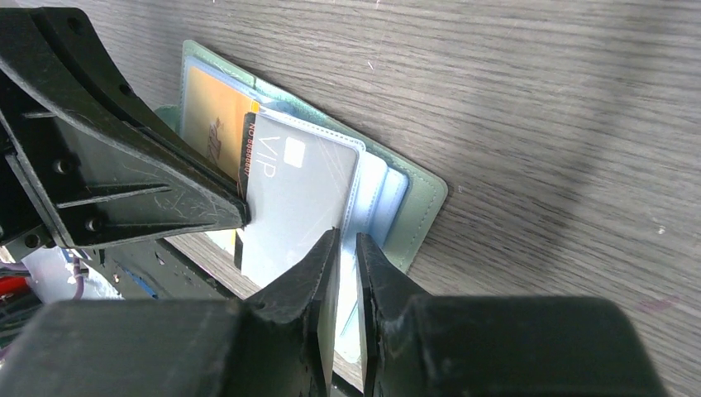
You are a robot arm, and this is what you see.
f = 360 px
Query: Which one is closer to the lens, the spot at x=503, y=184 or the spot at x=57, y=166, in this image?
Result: spot at x=503, y=184
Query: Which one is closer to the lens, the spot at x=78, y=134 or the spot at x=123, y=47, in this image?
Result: spot at x=78, y=134
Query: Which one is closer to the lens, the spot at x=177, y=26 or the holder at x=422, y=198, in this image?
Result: holder at x=422, y=198
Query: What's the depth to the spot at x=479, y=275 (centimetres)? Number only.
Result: 13.1
